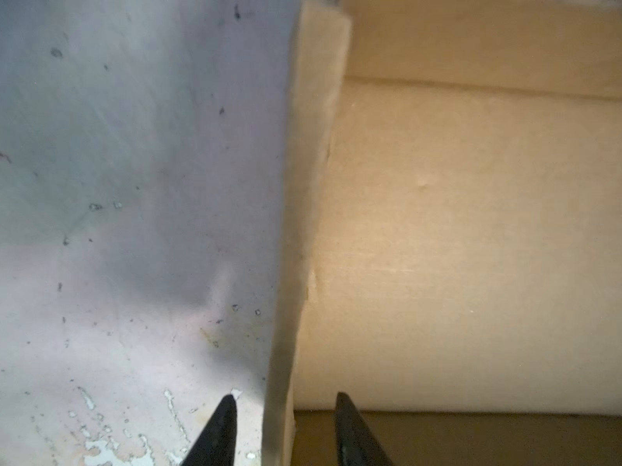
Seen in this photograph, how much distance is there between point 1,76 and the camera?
8.2 centimetres

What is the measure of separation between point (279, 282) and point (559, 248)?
0.13m

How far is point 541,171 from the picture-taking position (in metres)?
0.12

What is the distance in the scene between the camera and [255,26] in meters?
0.09

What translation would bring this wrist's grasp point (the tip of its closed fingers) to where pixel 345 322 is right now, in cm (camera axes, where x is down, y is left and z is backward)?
(-1.7, -2.7, -4.0)

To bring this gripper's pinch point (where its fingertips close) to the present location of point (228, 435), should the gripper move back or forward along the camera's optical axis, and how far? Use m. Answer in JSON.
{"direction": "back", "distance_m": 0.019}

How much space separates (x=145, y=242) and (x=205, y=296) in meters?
0.03

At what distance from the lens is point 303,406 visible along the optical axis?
0.14m

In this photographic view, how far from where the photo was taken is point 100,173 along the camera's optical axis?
9.5 centimetres

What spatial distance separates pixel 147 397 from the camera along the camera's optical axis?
0.428ft

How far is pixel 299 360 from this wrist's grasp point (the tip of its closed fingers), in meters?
0.04

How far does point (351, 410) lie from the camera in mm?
80

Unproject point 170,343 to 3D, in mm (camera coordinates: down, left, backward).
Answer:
(52, 71, -121)

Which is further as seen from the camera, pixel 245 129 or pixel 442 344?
pixel 442 344

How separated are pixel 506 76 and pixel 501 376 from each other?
0.14 metres

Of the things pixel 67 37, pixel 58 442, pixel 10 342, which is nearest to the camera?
pixel 67 37

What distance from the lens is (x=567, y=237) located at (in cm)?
12.8

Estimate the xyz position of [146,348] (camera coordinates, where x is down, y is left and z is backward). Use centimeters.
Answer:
(5.5, 8.4, -12.1)

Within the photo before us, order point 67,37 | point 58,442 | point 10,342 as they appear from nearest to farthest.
point 67,37
point 10,342
point 58,442

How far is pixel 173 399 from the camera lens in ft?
0.44

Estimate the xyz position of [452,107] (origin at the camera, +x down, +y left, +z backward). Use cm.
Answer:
(-4.2, -5.0, -10.5)

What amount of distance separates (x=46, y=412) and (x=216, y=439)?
14.7 cm

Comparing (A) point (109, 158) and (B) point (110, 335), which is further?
(B) point (110, 335)

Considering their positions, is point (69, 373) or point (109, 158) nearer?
point (109, 158)

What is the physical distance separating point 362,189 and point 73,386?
17.7 centimetres

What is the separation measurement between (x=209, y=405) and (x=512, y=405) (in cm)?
17.7

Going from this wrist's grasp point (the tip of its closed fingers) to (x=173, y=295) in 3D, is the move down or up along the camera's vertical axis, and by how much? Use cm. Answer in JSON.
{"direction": "up", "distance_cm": 3.1}
